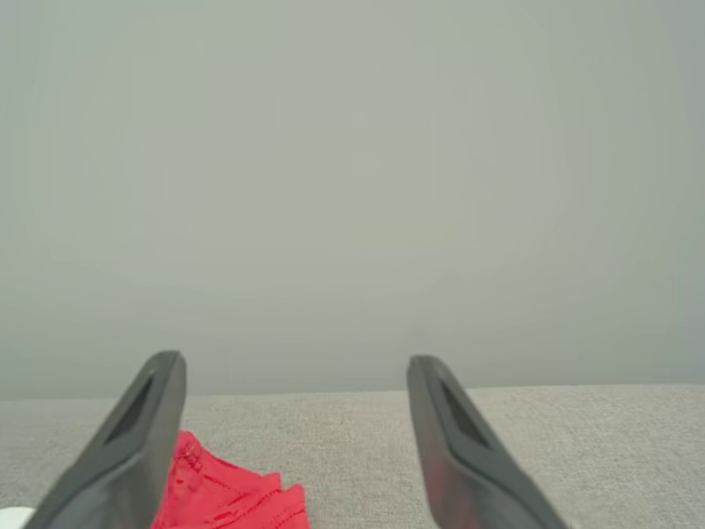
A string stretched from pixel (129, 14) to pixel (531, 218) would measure forty-four centimetres.
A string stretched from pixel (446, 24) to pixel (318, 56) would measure twelve centimetres.
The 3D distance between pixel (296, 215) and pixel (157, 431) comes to fifty-two centimetres.
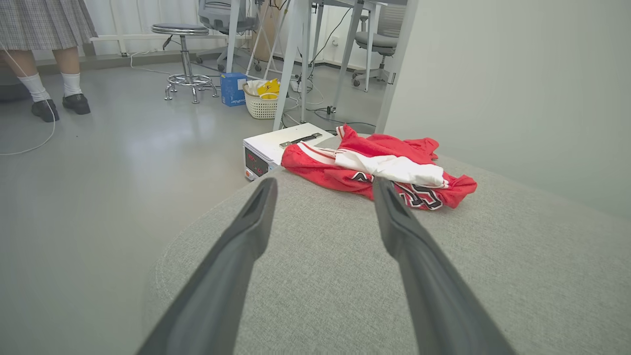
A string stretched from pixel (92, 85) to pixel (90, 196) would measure one hundred fifty-seven centimetres.
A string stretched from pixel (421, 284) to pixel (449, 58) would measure seventy-two centimetres.
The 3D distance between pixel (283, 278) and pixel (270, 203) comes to seventeen centimetres.
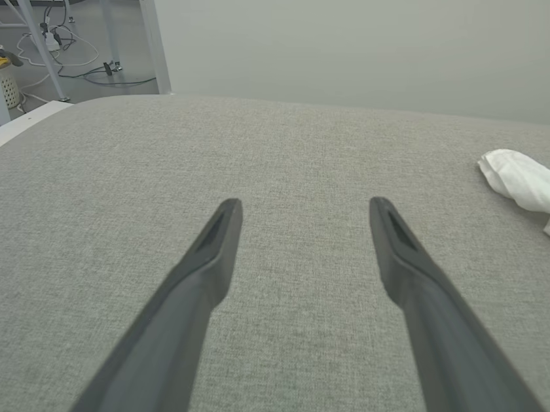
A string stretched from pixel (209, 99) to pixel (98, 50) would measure one hundred sixty-four centimetres.
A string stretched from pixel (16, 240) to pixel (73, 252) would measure five centimetres.
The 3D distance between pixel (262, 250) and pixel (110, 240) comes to ten centimetres.
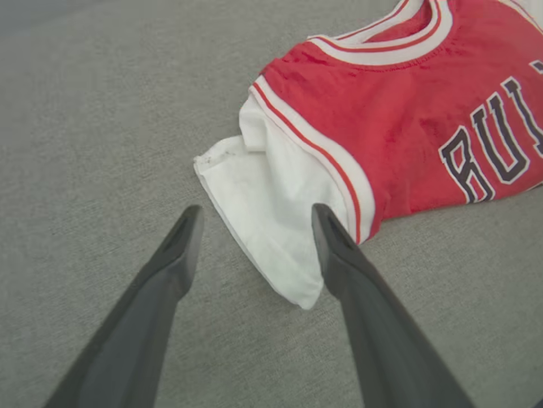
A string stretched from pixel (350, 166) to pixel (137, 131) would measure sixteen centimetres.
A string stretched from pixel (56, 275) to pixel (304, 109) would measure twenty centimetres.
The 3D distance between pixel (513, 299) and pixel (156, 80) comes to thirty-one centimetres.
